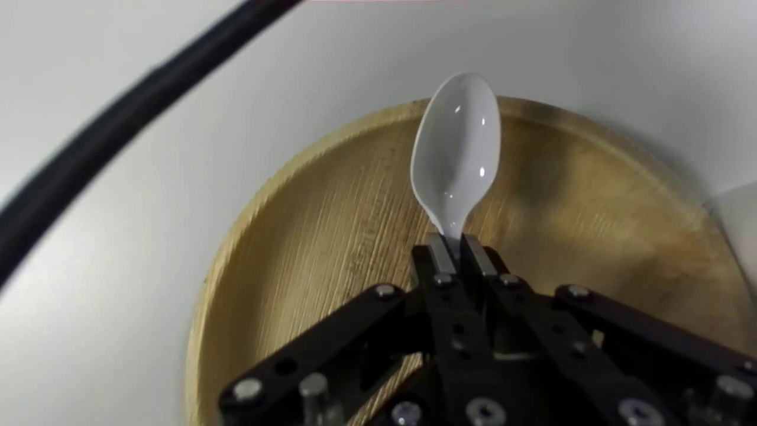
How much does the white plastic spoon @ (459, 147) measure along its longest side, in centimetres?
6.2 centimetres or so.

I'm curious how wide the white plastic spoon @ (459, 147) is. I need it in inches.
Maybe 1.4 inches.

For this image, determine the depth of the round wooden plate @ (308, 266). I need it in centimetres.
Somewhere near 21.0 centimetres.

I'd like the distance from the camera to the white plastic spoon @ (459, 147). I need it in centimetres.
It's 16.9 centimetres away.

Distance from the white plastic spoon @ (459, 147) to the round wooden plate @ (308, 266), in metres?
Straight line: 0.098 metres.

